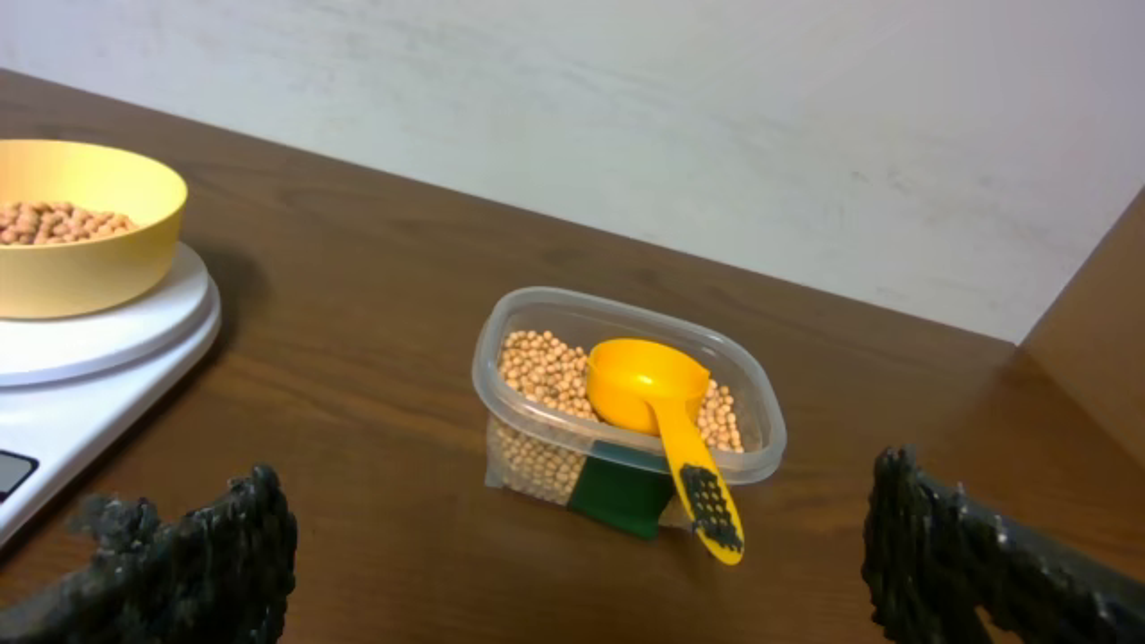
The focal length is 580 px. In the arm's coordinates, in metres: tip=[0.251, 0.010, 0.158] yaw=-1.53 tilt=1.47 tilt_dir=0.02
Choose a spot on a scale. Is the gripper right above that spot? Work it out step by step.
Scale: at (90, 365)
Going straight down, the gripper lands: below the image
Error right in the image ~ -0.196 m
Error up in the image ~ 0.149 m
Image right, in the arm's axes = (cos(yaw), sin(yaw)) = (cos(-1.53), sin(-1.53)) = (0.041, -0.999)
Image up, in the arm's axes = (-sin(yaw), cos(yaw)) = (0.999, 0.041)
Move = error right * image right + error up * image up = -0.196 * (0.041, -0.999) + 0.149 * (0.999, 0.041) = (0.141, 0.202) m
Target = tip + move = (0.251, 0.010) + (0.141, 0.202) = (0.392, 0.212) m
Length of the move = sqrt(0.141**2 + 0.202**2) = 0.246 m
Lined up (within 0.02 m)? 0.246 >= 0.02, so no
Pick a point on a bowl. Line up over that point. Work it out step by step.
Bowl: at (74, 278)
Going straight down, the gripper lands: below the image
Error right in the image ~ -0.203 m
Error up in the image ~ 0.158 m
Image right, in the arm's axes = (cos(yaw), sin(yaw)) = (cos(-1.53), sin(-1.53)) = (0.041, -0.999)
Image up, in the arm's axes = (-sin(yaw), cos(yaw)) = (0.999, 0.041)
Move = error right * image right + error up * image up = -0.203 * (0.041, -0.999) + 0.158 * (0.999, 0.041) = (0.150, 0.209) m
Target = tip + move = (0.251, 0.010) + (0.150, 0.209) = (0.401, 0.219) m
Length of the move = sqrt(0.150**2 + 0.209**2) = 0.257 m
Lined up already (within 0.02 m)? 0.257 >= 0.02, so no
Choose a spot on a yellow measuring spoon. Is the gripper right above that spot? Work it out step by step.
Yellow measuring spoon: at (646, 378)
Going straight down, the gripper lands: below the image
Error right in the image ~ 0.065 m
Error up in the image ~ 0.188 m
Image right, in the arm's axes = (cos(yaw), sin(yaw)) = (cos(-1.53), sin(-1.53)) = (0.041, -0.999)
Image up, in the arm's axes = (-sin(yaw), cos(yaw)) = (0.999, 0.041)
Move = error right * image right + error up * image up = 0.065 * (0.041, -0.999) + 0.188 * (0.999, 0.041) = (0.190, -0.057) m
Target = tip + move = (0.251, 0.010) + (0.190, -0.057) = (0.441, -0.047) m
Length of the move = sqrt(0.190**2 + (-0.057)**2) = 0.198 m
Lined up (within 0.02 m)? 0.198 >= 0.02, so no
